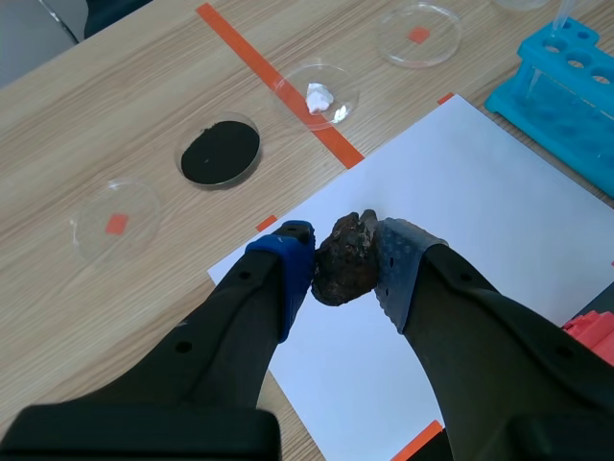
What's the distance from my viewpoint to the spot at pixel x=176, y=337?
around 79 millimeters
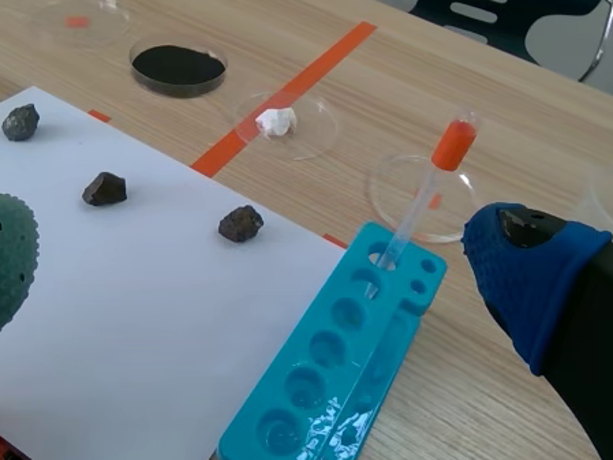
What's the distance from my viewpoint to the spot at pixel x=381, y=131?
around 475 millimeters
